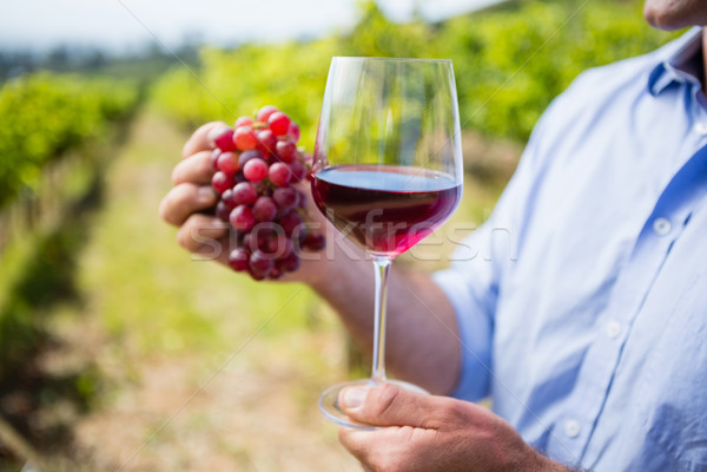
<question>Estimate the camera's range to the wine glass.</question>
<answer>about 21.8 inches</answer>
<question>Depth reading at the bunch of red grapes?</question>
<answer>about 23.7 inches</answer>
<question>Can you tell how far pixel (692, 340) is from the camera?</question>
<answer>about 22.8 inches</answer>
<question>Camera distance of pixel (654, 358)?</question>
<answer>about 23.5 inches</answer>
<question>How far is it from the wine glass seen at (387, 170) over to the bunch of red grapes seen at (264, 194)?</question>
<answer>about 3.7 inches</answer>
